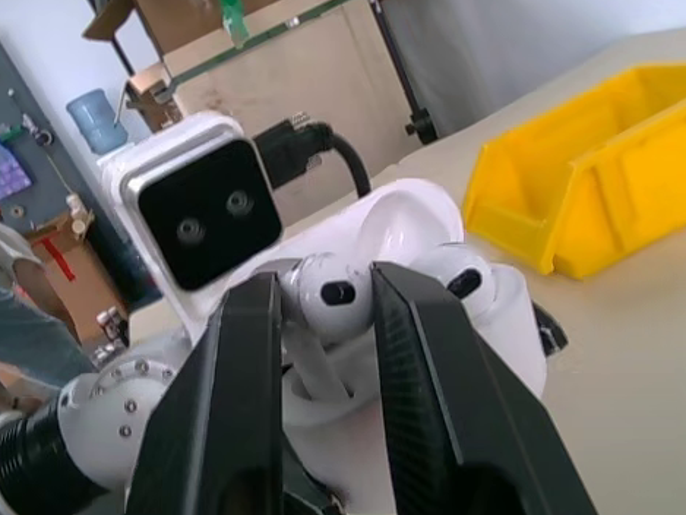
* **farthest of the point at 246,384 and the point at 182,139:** The point at 182,139.
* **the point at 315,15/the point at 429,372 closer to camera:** The point at 429,372.
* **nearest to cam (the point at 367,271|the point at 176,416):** The point at 176,416.
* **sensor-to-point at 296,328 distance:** 10.4 cm.
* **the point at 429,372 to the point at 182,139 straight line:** 12.4 cm.
